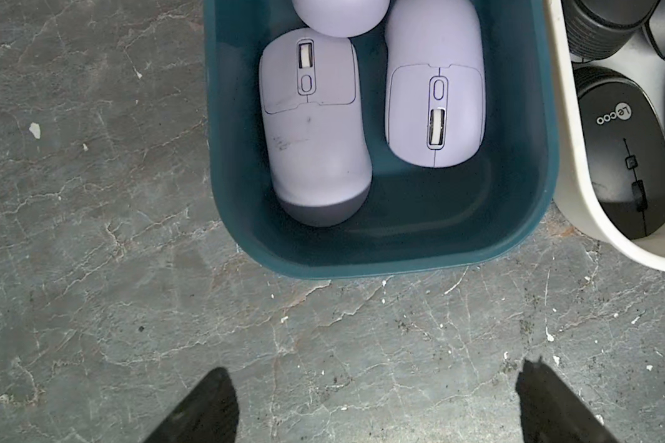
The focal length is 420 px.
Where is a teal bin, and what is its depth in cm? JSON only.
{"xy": [436, 217], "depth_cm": 25.4}
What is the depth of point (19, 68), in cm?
27.1
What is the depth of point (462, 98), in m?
0.233
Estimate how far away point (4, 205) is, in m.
0.260
